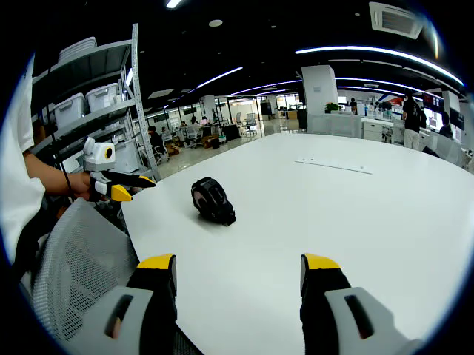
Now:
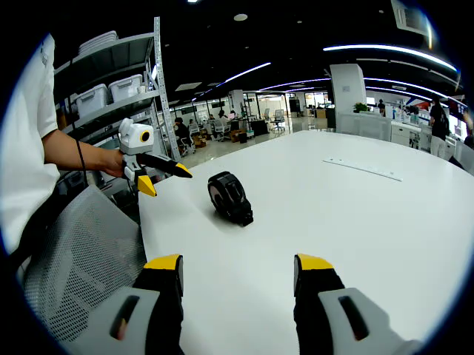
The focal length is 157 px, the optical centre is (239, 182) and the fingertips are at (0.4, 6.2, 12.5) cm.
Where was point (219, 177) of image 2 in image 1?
[202, 183]
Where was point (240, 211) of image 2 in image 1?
[223, 212]
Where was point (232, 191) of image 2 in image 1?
[215, 194]
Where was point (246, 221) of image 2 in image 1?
[229, 221]
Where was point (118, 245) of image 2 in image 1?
[112, 255]
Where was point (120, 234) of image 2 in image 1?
[112, 244]
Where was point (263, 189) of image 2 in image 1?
[243, 191]
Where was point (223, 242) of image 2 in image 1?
[211, 241]
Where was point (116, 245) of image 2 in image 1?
[110, 254]
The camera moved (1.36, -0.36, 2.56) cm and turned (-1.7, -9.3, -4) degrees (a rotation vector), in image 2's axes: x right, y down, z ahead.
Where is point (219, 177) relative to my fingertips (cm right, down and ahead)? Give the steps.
In image 1: (202, 183)
Lens distortion: small
Corrected for the turn = (202, 183) rotated by (1.7, 9.3, 4) degrees = (228, 177)
Shift in x = 228 - 219 = 9 px, too small to triangulate
Estimated depth ≈ 28.8 cm
Right of the camera = (x - centre x) * depth / focal length = (219 - 239) * 28.8 / 157 = -3.7 cm
Down from the camera = (y - centre y) * depth / focal length = (177 - 182) * 28.8 / 157 = -0.9 cm
From the fingertips = (right, down, depth) - fingertips = (-3.7, -0.9, 28.8) - (0.4, 6.2, 12.5) = (-4.1, -7.1, 16.3) cm
Would closing now pinch that exact spot? no
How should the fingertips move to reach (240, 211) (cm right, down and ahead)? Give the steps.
In image 1: (223, 212)
Lens distortion: small
Corrected for the turn = (223, 212) rotated by (1.7, 9.3, 4) degrees = (247, 207)
Shift in x = 247 - 240 = 7 px, too small to triangulate
Estimated depth ≈ 27.3 cm
Right of the camera = (x - centre x) * depth / focal length = (240 - 239) * 27.3 / 157 = 0.2 cm
Down from the camera = (y - centre y) * depth / focal length = (211 - 182) * 27.3 / 157 = 5.0 cm
From the fingertips = (right, down, depth) - fingertips = (0.2, 5.0, 27.3) - (0.4, 6.2, 12.5) = (-0.2, -1.2, 14.8) cm
Would closing now pinch that exact spot? no
